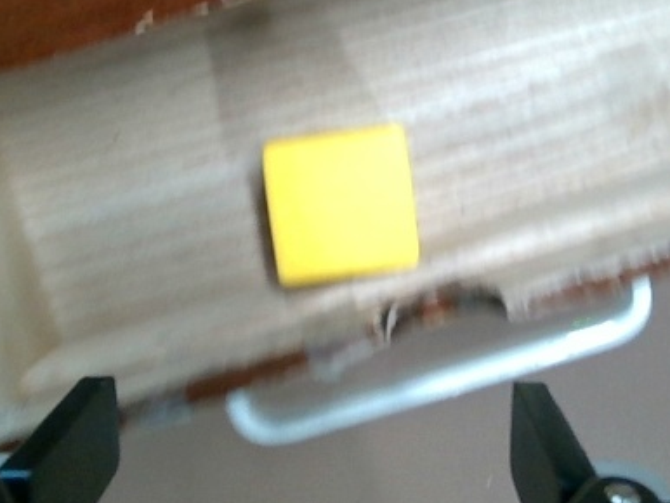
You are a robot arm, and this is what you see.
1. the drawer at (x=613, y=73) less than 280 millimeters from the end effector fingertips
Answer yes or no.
yes
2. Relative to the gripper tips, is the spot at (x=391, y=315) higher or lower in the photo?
higher
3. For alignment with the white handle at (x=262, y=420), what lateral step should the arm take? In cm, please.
left by 2.6 centimeters
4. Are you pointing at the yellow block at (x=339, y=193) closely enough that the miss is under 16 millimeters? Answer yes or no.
no
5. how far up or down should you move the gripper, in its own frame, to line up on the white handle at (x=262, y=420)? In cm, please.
down by 4.6 centimeters
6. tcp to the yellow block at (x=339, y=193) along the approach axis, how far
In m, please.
roughly 0.069 meters
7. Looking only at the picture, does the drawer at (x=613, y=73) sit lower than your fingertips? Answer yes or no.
no
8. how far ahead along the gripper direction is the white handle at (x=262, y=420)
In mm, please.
roughly 75 millimeters
